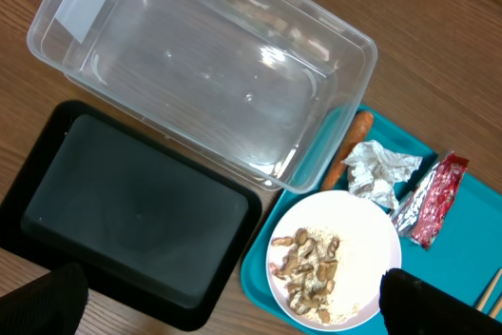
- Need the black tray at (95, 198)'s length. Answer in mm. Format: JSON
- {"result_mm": 285}
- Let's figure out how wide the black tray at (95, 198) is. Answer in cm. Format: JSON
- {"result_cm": 19.6}
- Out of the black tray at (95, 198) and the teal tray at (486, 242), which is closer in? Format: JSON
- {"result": "black tray"}
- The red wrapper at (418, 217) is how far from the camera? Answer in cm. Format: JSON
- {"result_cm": 40.6}
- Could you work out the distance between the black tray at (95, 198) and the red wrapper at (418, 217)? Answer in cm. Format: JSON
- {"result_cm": 41.9}
